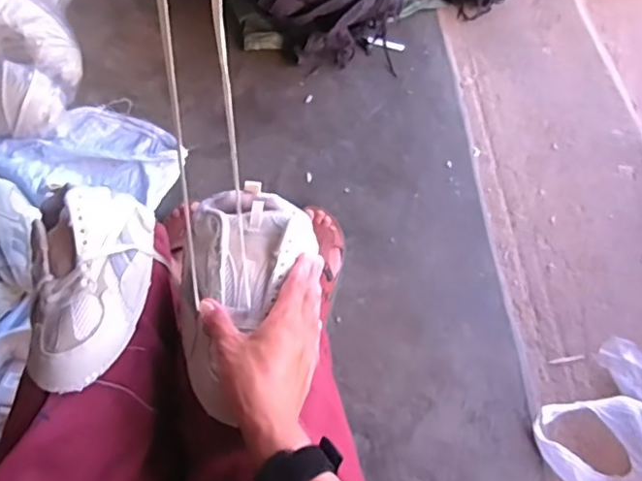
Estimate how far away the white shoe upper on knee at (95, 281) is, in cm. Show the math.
Edge pixels: (90, 186), (81, 391)
Physical size ≈ 19.3 cm
Size in the image = √((90 − 81)² + (391 − 186)²) = 205 px
Focal length ≈ 580 px
Depth = focal length × physical size / size in the image = 580 × 19.3 / 205 = 54.6 cm
